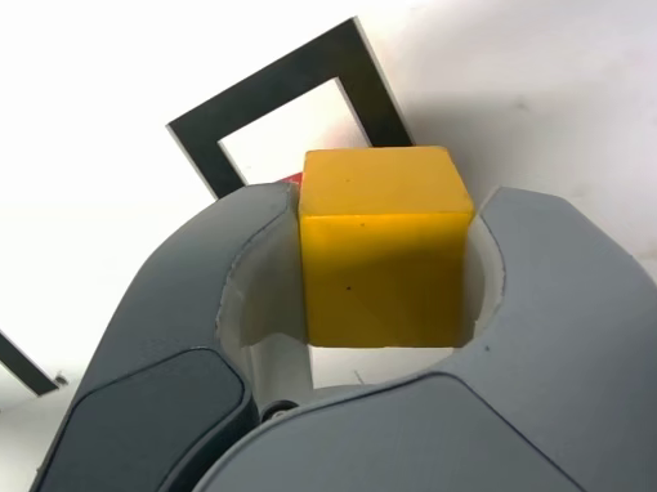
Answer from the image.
Distance of pixel (503, 86) from the lens, in cm? Answer in JSON.
Answer: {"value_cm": 22.0}
Find the real distance, not the image one, between pixel (608, 134) and pixel (503, 86). (Unit: cm) Answer in JSON.
Answer: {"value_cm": 5.4}
What distance is pixel (247, 65) from the camera at, in cm? Answer in JSON.
Answer: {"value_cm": 21.6}
What's the camera's distance to pixel (549, 171), in cm? Answer in JSON.
Answer: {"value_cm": 23.9}
Would you say pixel (262, 63) lies more than 51 centimeters from where the camera is? Answer in JSON.
Answer: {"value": false}
Can you measure pixel (262, 63) to pixel (549, 171), in cm? Answer in JSON.
Answer: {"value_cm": 14.1}
What's the depth of pixel (236, 19) in this frame, in cm? Answer in JSON.
Answer: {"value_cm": 20.6}
How much distance separates the camera from pixel (174, 159), in cm? Answer in JSON.
Answer: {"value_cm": 23.8}
